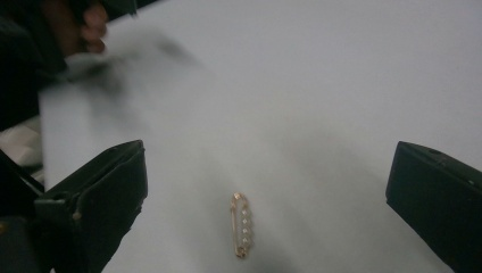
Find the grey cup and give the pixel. Not visible
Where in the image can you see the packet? Not visible
Measure the small gold safety pin for me, longest side. Roughly is fine. Don't use digits. Four centimetres
